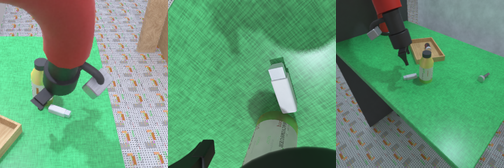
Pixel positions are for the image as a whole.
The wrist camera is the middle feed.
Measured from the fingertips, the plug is 2.6 inches away.
